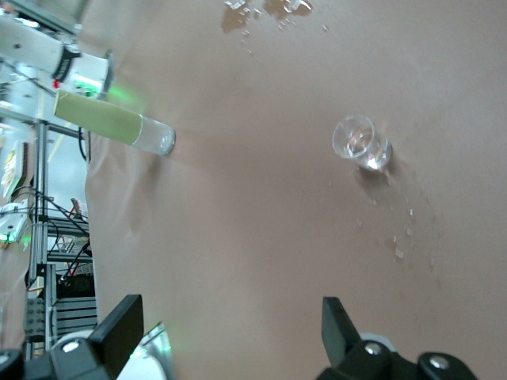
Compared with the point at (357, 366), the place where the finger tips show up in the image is higher.
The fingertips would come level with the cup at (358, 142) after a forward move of 23.7 centimeters.
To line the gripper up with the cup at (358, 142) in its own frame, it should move 14.4 centimeters right and 9.5 centimeters up.
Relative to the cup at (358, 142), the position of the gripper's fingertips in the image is lower.
